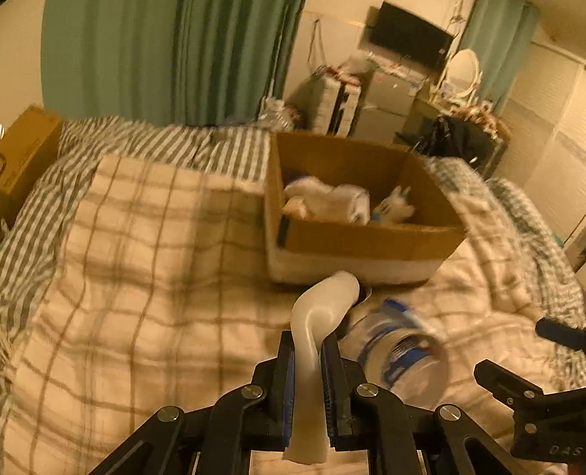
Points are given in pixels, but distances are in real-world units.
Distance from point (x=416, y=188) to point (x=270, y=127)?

About 140 cm, straight-line.

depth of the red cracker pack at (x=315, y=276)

I can't tell, because I don't see any red cracker pack.

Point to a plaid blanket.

(x=139, y=255)

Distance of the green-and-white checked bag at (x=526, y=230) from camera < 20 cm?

I don't see a green-and-white checked bag.

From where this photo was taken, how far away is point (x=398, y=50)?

The camera is 175 cm from point (x=398, y=50).

